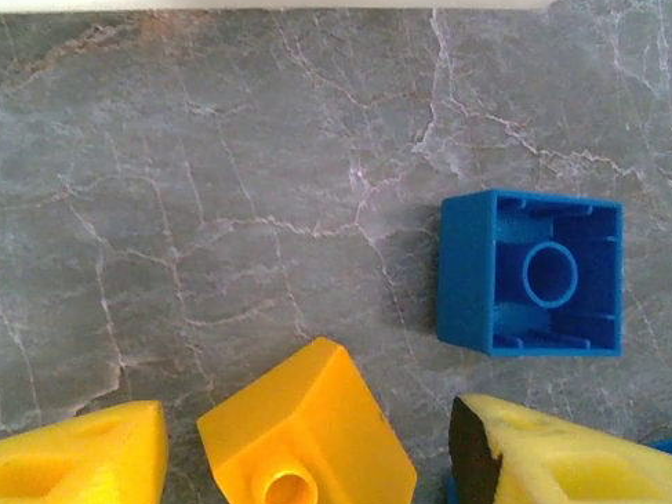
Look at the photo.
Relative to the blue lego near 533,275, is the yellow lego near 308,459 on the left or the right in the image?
left

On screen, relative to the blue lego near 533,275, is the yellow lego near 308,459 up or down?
down

